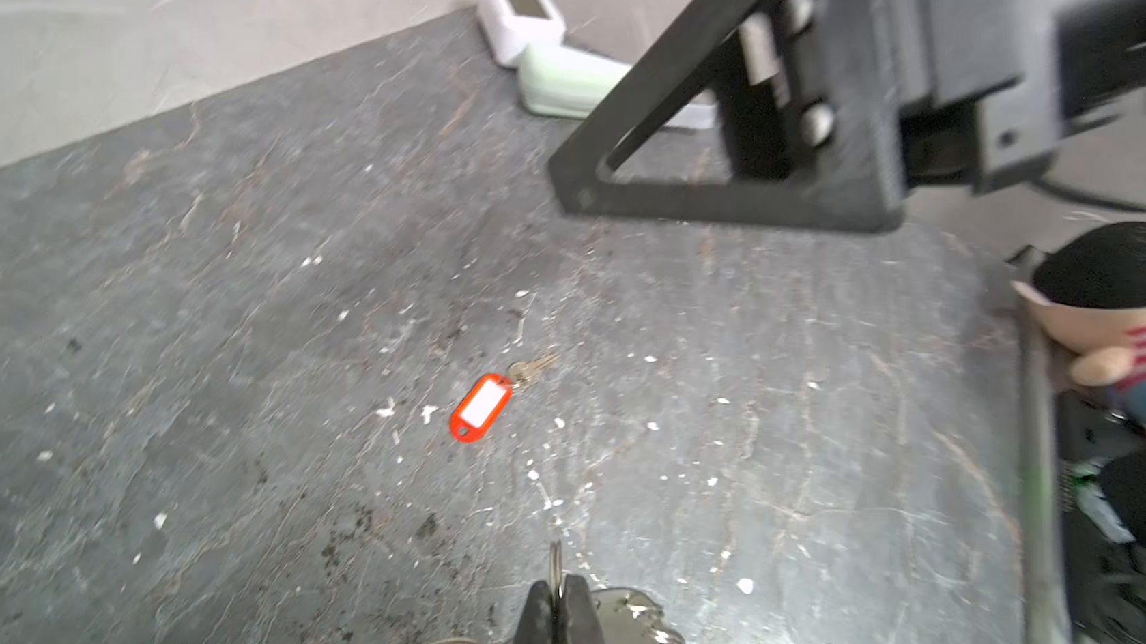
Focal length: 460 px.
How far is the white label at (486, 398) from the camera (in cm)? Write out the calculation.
Actual span ≈ 3.0 cm
Endpoints: (467, 423), (498, 384)
Apparent span = √((498 - 467)² + (423 - 384)²) = 50 px
Depth = focal length × actual span / apparent span = 460 × 3.0 / 50 = 27.6 cm
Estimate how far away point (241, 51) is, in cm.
42.7
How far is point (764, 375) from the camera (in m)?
0.340
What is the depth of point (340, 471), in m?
0.250
